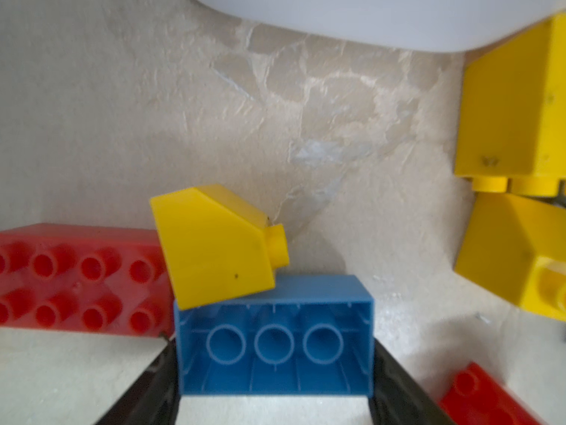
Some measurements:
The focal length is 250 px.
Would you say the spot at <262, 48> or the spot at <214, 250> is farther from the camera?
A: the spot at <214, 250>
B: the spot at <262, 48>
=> B
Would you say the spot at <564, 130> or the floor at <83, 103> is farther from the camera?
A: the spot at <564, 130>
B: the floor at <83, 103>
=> B
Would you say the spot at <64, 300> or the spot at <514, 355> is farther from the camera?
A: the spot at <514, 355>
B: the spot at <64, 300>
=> A
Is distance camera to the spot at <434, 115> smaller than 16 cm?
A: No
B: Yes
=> B
